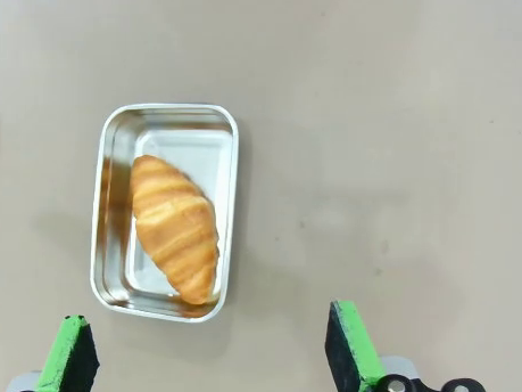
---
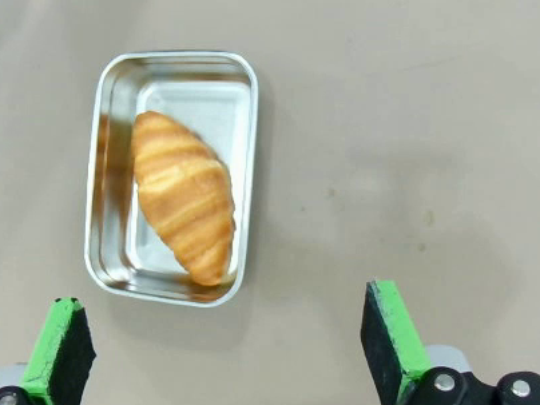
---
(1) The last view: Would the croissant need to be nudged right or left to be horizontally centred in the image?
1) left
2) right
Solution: 2
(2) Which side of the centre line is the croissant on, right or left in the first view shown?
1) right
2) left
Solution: 2
